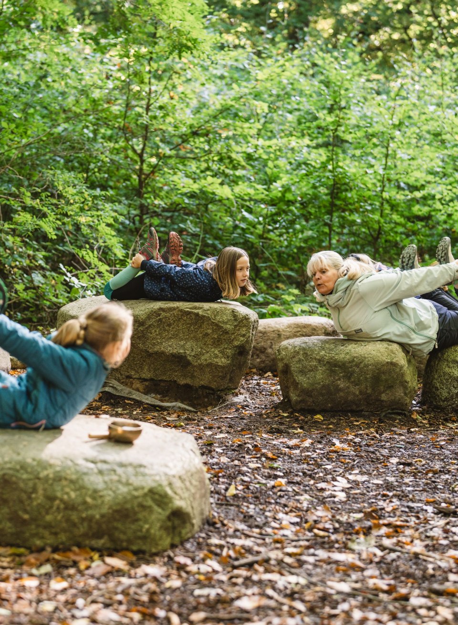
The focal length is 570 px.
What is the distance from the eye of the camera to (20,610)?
2.26 metres

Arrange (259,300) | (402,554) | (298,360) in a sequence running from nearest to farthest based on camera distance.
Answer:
1. (402,554)
2. (298,360)
3. (259,300)

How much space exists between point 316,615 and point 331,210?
26.3ft

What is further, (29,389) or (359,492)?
(359,492)

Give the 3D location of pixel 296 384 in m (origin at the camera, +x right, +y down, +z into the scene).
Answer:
(0.61, 0.66, 5.20)

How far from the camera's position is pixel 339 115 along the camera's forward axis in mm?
9336

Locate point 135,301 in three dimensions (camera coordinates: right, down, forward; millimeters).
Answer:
(-949, -116, 5750)

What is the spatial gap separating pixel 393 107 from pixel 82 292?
5.93 metres

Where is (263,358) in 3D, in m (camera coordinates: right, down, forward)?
(0.43, 0.58, 7.08)

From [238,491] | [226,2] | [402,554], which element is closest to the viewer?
[402,554]

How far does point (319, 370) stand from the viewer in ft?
16.8

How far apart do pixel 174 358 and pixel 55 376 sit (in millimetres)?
2644

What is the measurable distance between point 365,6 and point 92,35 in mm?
9745

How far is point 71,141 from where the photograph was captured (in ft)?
28.3

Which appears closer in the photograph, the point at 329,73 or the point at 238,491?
the point at 238,491

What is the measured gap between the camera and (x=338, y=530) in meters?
3.17

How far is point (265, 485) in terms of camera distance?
12.2 ft

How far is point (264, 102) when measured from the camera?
1059 cm

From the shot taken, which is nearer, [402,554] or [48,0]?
[402,554]

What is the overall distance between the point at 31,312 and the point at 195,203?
3.28 meters

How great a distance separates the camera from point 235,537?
2.99 metres

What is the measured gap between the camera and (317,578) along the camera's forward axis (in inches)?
104

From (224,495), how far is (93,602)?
130 cm
